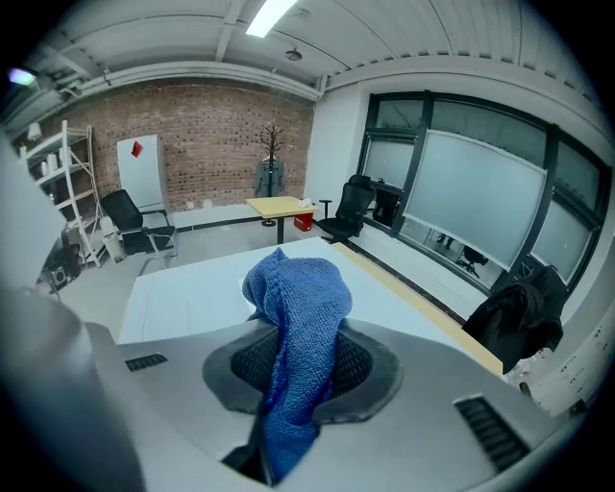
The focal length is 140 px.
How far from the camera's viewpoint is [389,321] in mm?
340

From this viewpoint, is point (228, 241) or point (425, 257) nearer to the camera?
point (425, 257)

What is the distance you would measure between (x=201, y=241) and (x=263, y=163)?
172.9cm

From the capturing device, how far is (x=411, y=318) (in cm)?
34.4

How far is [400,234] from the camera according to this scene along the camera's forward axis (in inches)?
83.24

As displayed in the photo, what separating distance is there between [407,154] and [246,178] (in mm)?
2739

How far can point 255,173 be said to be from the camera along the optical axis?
2536 millimetres

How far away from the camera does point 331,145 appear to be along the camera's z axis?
2.38 m

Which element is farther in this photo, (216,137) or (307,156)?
(307,156)

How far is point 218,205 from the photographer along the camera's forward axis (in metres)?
2.44

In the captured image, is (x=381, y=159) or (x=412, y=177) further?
(x=381, y=159)

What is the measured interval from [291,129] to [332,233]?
7.503ft

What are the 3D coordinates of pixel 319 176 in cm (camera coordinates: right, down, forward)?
(32.4, -137.3, 281.6)

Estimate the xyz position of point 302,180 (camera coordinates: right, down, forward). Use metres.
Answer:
(-0.034, -1.449, 3.180)

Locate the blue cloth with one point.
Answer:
(293, 289)

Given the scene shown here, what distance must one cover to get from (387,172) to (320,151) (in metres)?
1.38

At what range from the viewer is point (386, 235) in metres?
2.17

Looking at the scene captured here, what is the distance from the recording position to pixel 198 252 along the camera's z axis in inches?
74.11
